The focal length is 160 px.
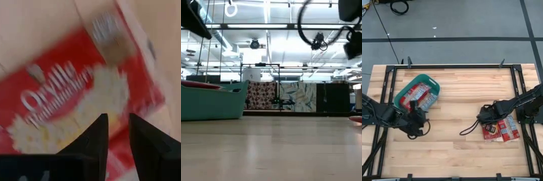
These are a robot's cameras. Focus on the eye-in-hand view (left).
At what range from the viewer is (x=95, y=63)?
0.449 feet

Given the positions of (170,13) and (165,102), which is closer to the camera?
(170,13)

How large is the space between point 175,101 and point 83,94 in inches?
4.03

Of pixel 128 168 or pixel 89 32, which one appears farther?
pixel 128 168

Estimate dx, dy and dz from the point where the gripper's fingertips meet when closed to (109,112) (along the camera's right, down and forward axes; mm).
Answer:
(-2, 2, 45)

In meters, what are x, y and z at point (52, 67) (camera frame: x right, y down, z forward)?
(-0.030, -0.019, 0.135)

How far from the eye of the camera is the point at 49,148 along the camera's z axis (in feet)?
0.52

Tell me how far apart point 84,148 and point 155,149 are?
0.091ft

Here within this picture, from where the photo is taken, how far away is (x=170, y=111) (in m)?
0.17

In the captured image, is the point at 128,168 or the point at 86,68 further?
the point at 128,168

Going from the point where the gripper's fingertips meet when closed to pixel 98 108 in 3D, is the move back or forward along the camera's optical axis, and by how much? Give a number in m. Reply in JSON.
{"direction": "forward", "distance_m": 0.043}

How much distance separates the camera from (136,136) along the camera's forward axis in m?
0.09

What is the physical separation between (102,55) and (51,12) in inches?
1.95

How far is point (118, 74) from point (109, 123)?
1.94 inches

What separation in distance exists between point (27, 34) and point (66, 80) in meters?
0.05

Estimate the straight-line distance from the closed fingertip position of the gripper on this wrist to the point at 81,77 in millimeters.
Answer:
52

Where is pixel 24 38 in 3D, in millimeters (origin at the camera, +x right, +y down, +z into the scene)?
(-50, -40, 129)

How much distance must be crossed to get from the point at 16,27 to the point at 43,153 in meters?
0.11

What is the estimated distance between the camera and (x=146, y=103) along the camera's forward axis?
0.15 m

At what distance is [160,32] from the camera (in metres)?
0.15

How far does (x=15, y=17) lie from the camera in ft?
0.41

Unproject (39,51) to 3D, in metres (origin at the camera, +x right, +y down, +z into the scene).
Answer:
(-0.040, -0.031, 0.133)

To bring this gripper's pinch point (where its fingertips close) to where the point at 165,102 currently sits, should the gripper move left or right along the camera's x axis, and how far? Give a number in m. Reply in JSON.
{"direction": "right", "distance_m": 0.060}

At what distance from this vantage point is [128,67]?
0.460 ft

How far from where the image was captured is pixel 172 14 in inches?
5.69
